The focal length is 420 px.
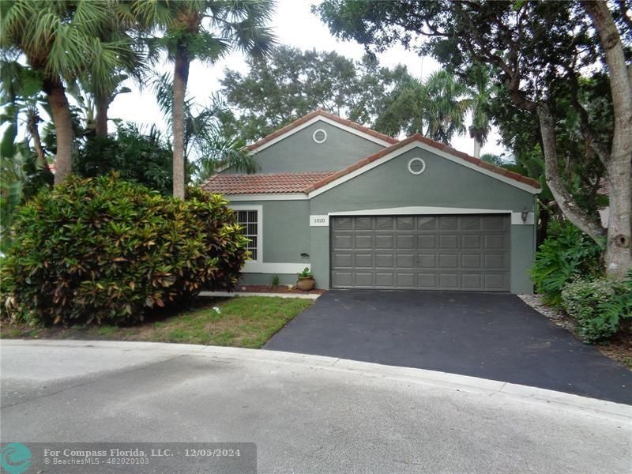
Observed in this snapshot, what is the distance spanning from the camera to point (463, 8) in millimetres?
10039

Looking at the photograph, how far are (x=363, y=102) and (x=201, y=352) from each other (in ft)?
94.6

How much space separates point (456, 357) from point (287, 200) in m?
7.78

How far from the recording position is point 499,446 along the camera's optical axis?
3.85 metres

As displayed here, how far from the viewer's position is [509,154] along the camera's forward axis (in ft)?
76.5

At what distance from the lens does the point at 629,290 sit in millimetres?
6574

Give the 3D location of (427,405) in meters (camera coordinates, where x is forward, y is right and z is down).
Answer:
(4.81, 1.27, 1.92)

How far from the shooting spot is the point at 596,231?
8.13 metres

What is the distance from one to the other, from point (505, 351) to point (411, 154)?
6443mm

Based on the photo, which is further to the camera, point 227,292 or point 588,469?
point 227,292

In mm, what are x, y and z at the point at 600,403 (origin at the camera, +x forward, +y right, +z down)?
(4805, 3240, 1892)

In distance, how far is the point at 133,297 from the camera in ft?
27.3

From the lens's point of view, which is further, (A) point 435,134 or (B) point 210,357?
(A) point 435,134

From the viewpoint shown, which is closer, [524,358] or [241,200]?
[524,358]

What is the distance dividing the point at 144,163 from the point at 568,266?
1054 centimetres

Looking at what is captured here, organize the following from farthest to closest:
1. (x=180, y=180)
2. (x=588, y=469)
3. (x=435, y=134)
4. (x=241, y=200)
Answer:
(x=435, y=134) → (x=241, y=200) → (x=180, y=180) → (x=588, y=469)

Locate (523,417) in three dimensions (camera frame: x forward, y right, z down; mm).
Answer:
(4480, 2200, 1915)

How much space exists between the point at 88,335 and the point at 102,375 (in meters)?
2.78

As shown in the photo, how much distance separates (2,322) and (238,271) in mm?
5330

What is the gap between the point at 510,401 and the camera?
4918 millimetres

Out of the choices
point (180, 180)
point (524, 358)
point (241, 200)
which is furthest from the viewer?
point (241, 200)

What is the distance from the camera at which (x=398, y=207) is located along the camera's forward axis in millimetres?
11836

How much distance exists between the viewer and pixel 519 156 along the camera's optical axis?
15.6m
